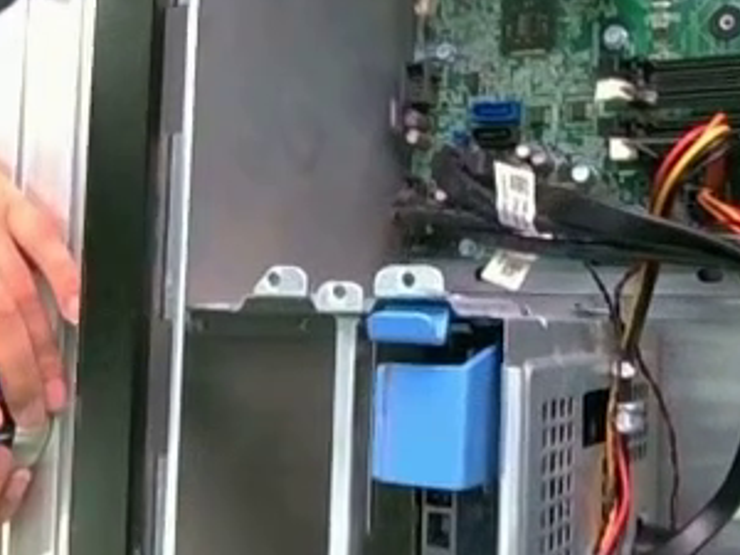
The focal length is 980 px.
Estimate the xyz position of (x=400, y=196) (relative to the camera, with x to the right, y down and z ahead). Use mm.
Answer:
(12, -29, 354)

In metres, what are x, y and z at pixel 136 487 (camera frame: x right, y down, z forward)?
(-0.054, 0.049, 0.235)

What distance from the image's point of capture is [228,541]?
285 mm

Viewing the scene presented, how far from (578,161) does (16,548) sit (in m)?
0.340

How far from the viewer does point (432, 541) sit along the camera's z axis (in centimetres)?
21.7

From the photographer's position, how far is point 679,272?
33.3 centimetres

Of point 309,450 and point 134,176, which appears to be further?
point 309,450

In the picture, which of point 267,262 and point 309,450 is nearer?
point 267,262

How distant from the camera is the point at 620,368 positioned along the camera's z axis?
0.279 m

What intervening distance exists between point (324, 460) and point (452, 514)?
0.410 feet

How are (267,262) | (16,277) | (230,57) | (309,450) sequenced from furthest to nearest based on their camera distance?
(16,277) → (309,450) → (267,262) → (230,57)

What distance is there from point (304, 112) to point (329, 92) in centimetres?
1.8

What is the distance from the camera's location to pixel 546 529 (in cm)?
23.5

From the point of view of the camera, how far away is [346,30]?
33.7cm

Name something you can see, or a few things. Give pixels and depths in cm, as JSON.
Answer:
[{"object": "disk", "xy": [435, 415], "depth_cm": 21.2}]

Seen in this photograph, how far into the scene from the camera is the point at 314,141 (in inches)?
12.65

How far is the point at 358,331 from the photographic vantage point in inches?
8.97

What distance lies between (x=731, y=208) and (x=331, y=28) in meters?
0.143
